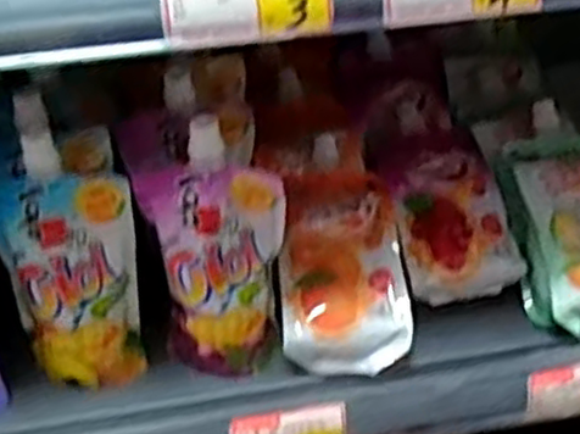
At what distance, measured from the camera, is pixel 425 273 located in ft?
1.83

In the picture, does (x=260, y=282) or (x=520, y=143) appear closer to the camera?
(x=260, y=282)

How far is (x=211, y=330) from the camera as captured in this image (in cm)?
51.2

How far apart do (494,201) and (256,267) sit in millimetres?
185

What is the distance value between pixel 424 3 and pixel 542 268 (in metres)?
0.25

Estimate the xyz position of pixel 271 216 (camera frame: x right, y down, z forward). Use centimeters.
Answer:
(-1.1, 0.0, 47.9)

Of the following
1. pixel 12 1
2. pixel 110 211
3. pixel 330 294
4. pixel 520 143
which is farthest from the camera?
pixel 520 143

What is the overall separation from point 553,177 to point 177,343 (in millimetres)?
274

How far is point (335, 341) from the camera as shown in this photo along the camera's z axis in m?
0.51

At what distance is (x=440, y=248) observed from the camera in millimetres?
560

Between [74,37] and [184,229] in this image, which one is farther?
[184,229]

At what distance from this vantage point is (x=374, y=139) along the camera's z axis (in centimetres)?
63.1

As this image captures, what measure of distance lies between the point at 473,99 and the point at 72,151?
316mm

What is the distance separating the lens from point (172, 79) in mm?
507

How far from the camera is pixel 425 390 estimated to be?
533mm

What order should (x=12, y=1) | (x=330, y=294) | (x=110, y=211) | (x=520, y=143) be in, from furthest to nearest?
(x=520, y=143) → (x=330, y=294) → (x=110, y=211) → (x=12, y=1)

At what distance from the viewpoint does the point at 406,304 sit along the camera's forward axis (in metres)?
0.53

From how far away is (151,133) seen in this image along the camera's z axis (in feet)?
1.76

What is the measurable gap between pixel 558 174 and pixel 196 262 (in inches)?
10.12

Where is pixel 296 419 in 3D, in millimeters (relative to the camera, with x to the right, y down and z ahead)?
(4, 124, 522)

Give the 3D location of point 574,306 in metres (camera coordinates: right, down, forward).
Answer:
(0.181, 0.057, 0.542)

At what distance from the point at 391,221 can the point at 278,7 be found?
0.23 meters

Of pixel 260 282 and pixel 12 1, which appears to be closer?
pixel 12 1
